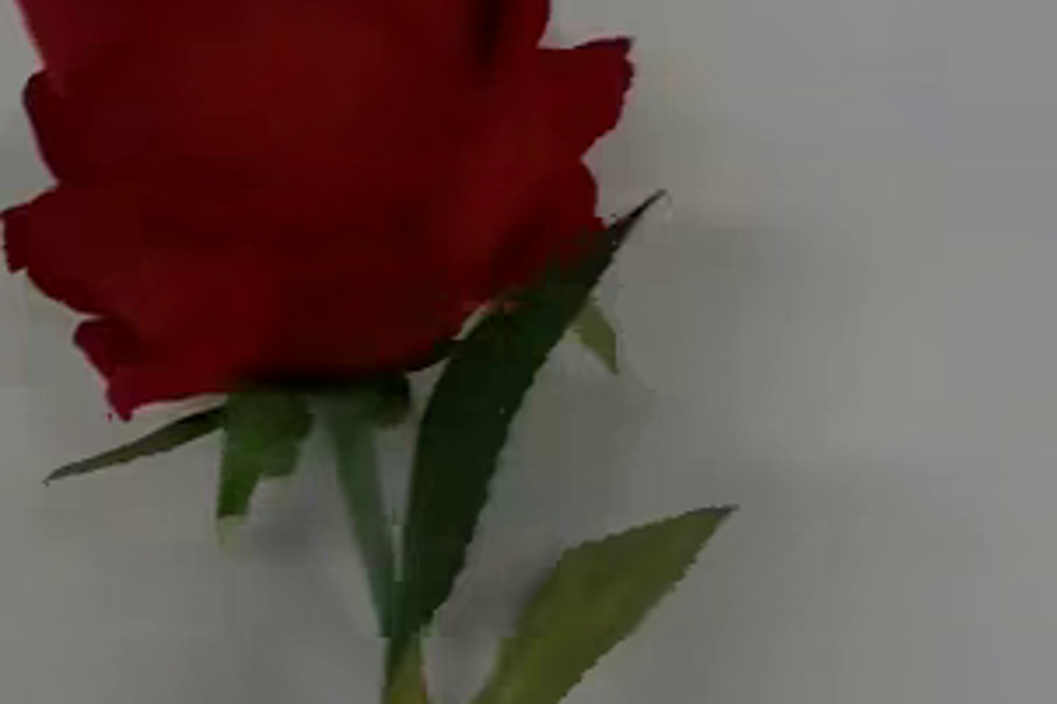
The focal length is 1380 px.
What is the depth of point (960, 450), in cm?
21.2
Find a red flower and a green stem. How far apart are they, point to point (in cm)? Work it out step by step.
Red flower: at (232, 152), depth ~ 16.6 cm
Green stem: at (355, 450), depth ~ 22.8 cm
Difference in the image plane ~ 4.0 cm
Depth difference = 22.8 - 16.6 = 6.2 cm
Distance = sqrt(difference in the image plane**2 + depth difference**2) = sqrt(4.0**2 + 6.2**2) = 7.4 cm
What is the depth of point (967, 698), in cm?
21.3
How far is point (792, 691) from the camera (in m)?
0.22
